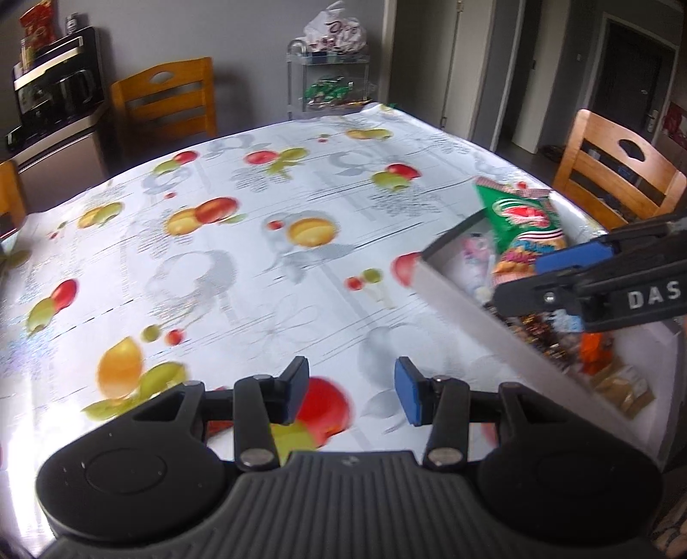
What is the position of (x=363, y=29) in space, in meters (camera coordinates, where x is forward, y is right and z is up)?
(1.034, 0.065, 1.098)

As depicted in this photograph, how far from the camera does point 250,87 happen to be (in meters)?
1.18

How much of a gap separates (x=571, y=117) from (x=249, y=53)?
142.01 inches

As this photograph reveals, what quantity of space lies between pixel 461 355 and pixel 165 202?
1.368ft

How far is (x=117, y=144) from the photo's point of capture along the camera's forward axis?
923mm

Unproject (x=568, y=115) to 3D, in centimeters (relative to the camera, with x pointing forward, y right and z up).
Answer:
(261.4, 255.3, 197.7)

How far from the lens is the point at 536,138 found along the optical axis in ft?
8.75

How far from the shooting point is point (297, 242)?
332 millimetres

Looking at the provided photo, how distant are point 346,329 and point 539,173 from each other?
2.97 metres

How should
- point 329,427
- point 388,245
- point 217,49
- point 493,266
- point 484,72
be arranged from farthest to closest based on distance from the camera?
point 484,72, point 217,49, point 388,245, point 493,266, point 329,427

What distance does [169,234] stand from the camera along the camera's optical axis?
33.6cm

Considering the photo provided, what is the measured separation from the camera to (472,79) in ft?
6.05

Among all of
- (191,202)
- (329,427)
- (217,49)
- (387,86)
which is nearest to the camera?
(329,427)

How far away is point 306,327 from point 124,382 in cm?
16.6

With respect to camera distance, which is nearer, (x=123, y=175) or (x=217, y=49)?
(x=123, y=175)

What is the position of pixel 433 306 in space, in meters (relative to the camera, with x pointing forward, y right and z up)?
(0.277, 0.076, -0.018)

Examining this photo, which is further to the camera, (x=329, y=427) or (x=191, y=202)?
(x=191, y=202)

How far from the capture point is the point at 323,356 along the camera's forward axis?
0.791 feet

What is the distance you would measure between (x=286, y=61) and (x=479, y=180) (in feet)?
4.29

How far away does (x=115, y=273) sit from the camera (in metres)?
0.29

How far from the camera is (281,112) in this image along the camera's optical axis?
133.9cm

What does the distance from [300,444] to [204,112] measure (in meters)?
1.32

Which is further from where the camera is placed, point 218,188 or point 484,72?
point 484,72
